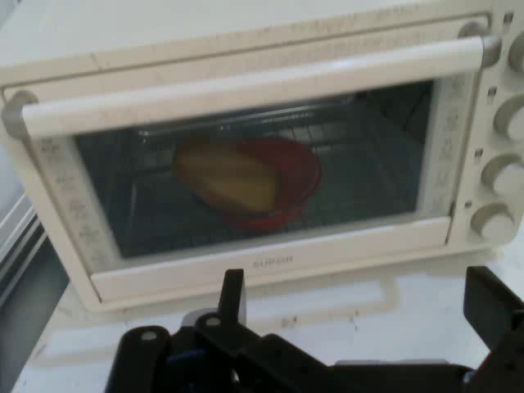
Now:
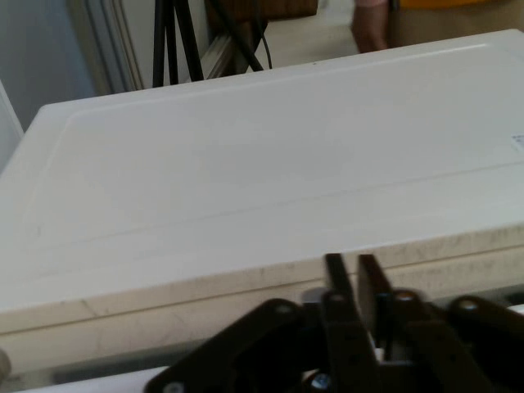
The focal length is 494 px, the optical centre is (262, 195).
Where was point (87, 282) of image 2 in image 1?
[93, 46]
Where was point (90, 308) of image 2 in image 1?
[97, 61]
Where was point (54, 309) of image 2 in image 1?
[71, 61]
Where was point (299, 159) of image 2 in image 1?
out of view
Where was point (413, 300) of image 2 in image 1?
on the gripper
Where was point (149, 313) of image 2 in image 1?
[138, 70]
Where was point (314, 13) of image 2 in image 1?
out of view
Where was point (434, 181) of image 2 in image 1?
out of view
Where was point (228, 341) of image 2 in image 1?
on the gripper
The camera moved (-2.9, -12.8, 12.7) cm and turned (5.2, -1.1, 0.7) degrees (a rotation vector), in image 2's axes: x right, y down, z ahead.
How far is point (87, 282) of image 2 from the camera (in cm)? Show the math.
Same point in image 1: (93, 46)
Lens distortion: small
With the camera's turn undone = (93, 46) rotated by (-5.2, 1.1, -0.7) degrees = (106, 96)
Shift in y = 96 - 282 = -186 px
Pixels from centre = 96 - 195 = -99 px
Depth = (focal length * move down - pixels from centre * move ahead) / shift = (494 * (-12.8) - (-99) * 12.7) / (-186) = (-6323.2 - (-1257.3)) / (-186) = -5065.9 / (-186) = 27.2 cm
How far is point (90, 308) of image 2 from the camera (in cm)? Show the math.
Same point in image 1: (97, 61)
Lens distortion: small
With the camera's turn undone = (97, 61) rotated by (-5.2, 1.1, -0.7) degrees = (109, 111)
Shift in y = 111 - 308 = -197 px
Pixels from centre = 111 - 195 = -84 px
Depth = (focal length * move down - pixels from centre * move ahead) / shift = (494 * (-12.8) - (-84) * 12.7) / (-197) = (-6323.2 - (-1066.8)) / (-197) = -5256.4 / (-197) = 26.7 cm
